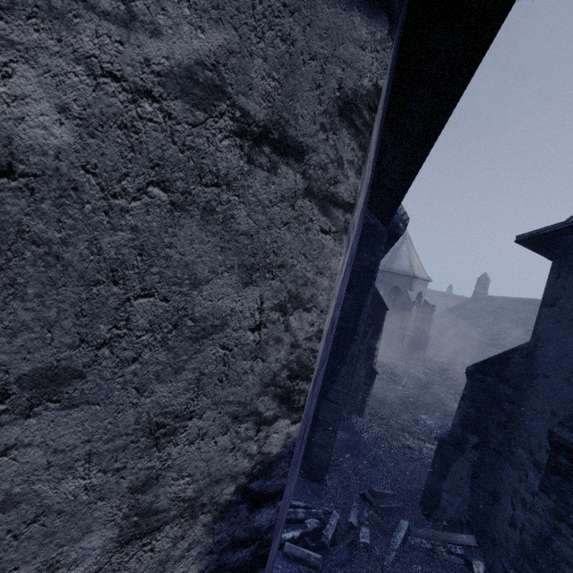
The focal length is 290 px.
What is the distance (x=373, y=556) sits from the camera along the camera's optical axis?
5594 mm

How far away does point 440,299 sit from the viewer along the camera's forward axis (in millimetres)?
64062

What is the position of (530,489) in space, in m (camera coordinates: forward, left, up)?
(5.25, -4.47, -3.72)

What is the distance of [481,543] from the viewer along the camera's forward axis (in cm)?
623

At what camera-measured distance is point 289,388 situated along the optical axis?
1567 millimetres

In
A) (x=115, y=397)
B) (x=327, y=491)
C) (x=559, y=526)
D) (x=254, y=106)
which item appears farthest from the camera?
(x=327, y=491)

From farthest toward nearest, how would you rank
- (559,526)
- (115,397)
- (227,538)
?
(559,526), (227,538), (115,397)

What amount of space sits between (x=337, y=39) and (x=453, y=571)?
8749mm

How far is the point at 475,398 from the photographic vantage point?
6.53 meters

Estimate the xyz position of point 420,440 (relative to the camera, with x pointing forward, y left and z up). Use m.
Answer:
(10.73, -5.01, -5.75)

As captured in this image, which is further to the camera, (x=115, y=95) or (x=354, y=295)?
(x=354, y=295)

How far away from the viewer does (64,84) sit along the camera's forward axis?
84cm

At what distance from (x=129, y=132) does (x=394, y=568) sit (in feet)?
25.9

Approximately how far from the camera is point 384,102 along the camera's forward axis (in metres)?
2.23

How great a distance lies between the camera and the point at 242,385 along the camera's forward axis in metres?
1.39

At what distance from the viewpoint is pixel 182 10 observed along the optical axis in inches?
38.5

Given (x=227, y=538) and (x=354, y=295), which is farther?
(x=354, y=295)

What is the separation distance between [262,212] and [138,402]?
93 centimetres

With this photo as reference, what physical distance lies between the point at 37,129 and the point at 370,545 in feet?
25.7

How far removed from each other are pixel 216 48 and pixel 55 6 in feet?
1.56

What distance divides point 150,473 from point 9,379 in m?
0.65

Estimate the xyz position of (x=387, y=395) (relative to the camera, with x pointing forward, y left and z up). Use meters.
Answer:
(14.21, -5.00, -5.40)
